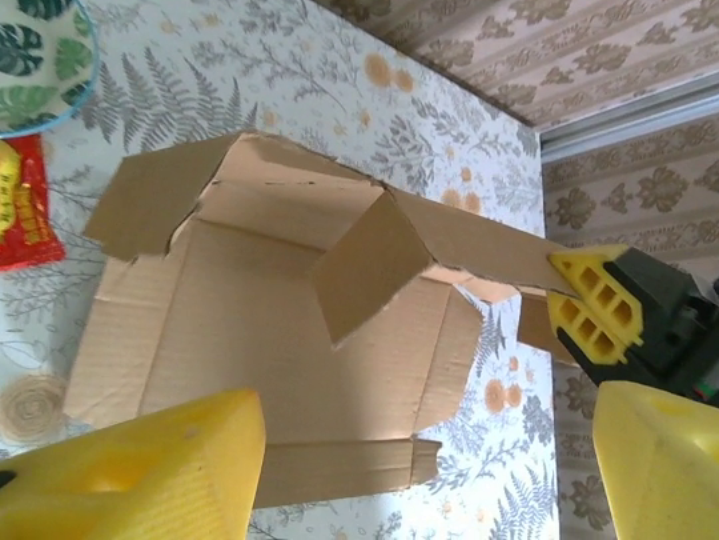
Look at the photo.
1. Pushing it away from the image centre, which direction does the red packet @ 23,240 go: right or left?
left
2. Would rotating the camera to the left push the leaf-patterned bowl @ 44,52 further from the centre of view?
no
